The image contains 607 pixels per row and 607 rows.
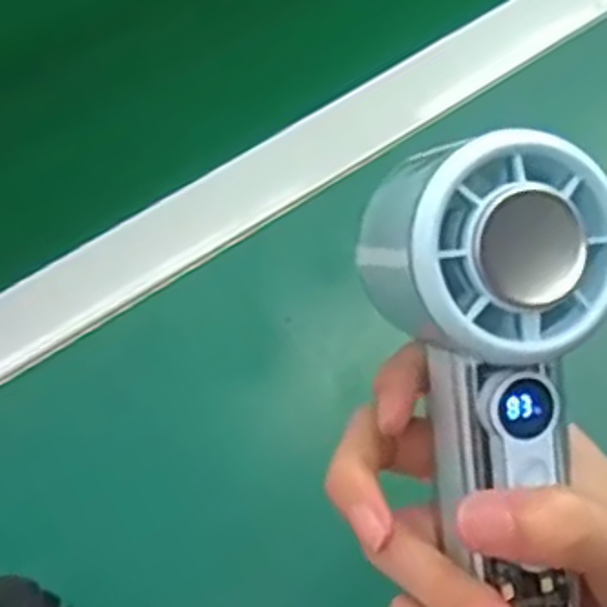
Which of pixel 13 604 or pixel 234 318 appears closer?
pixel 13 604

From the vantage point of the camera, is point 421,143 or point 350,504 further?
point 421,143

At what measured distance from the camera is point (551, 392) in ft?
0.887

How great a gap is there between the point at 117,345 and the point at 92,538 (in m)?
0.084

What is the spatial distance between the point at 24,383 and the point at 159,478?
2.88 inches

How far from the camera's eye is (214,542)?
0.481m

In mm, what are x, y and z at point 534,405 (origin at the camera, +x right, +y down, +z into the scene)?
(59, 26, 270)

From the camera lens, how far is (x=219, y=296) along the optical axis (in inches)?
19.40

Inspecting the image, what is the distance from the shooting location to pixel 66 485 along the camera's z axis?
467 millimetres

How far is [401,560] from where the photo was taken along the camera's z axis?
285 mm

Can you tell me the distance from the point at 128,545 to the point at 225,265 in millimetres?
131

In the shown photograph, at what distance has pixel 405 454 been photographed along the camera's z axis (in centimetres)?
30.6

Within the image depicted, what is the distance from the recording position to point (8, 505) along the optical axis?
1.490 feet

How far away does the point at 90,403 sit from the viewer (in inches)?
18.75

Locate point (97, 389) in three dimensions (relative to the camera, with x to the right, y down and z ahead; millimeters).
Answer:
(-92, 38, 478)

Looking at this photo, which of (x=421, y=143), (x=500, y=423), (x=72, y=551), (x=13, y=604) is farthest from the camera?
(x=421, y=143)

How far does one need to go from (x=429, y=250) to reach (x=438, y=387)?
5.6cm

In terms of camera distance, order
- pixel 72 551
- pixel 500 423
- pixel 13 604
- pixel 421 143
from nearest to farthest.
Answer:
pixel 500 423, pixel 13 604, pixel 72 551, pixel 421 143

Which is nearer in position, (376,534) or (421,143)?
(376,534)

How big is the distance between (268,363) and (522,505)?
0.811ft

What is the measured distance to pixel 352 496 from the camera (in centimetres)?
27.9

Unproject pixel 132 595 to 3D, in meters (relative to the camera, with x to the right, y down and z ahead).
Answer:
(-0.073, 0.124, 0.464)

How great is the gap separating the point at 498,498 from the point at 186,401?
0.250 meters
